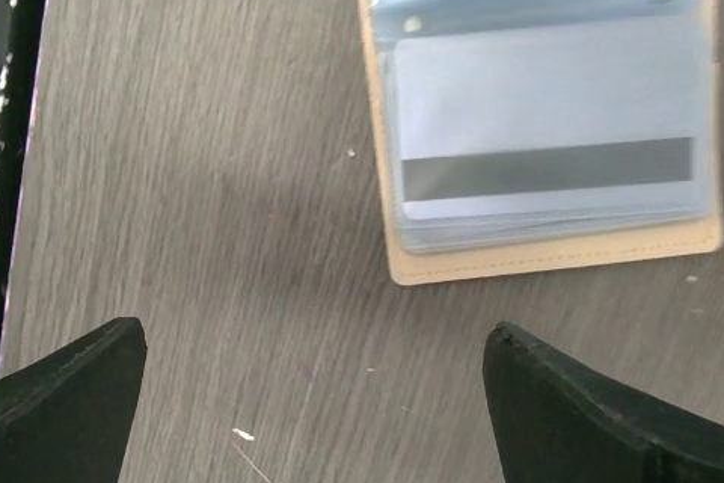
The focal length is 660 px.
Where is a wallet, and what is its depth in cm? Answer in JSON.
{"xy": [543, 67], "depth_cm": 19.0}
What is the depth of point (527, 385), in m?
0.119
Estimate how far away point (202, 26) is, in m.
0.204
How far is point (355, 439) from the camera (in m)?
0.238
